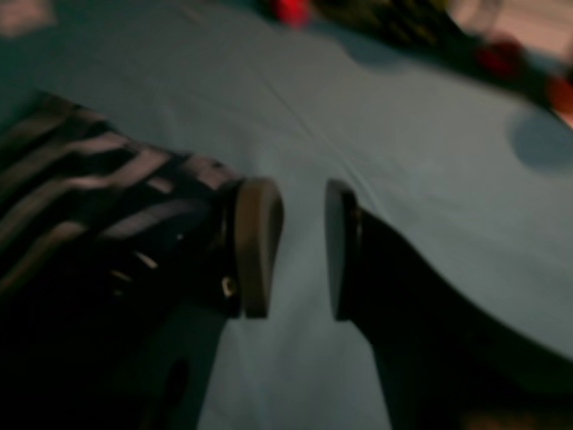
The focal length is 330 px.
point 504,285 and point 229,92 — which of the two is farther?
point 229,92

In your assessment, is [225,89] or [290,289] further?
[225,89]

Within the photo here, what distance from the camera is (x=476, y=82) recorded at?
341 millimetres

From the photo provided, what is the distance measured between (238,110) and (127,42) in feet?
0.529

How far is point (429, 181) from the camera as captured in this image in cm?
29.2

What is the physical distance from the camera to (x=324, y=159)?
0.995 ft

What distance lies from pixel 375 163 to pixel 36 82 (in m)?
0.354

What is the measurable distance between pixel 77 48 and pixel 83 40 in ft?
0.044

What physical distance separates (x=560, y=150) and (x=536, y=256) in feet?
0.396

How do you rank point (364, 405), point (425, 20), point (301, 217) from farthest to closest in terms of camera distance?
point (425, 20) → point (301, 217) → point (364, 405)

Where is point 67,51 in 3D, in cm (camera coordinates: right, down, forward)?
(-23.9, -17.9, 36.2)

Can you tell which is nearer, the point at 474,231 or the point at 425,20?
the point at 474,231

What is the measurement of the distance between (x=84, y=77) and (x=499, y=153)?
16.59 inches

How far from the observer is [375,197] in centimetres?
28.5

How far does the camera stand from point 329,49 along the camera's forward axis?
36.0 centimetres

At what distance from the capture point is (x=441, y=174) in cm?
29.4

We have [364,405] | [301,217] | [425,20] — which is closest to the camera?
[364,405]

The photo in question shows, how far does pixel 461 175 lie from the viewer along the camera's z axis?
0.962 ft

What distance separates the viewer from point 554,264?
256 millimetres

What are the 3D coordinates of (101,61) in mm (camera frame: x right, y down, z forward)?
(-198, -165, 354)

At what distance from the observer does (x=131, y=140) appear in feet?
1.019

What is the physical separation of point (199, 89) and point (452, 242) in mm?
281

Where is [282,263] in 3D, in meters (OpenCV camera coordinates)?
(-0.003, 0.038, 0.259)
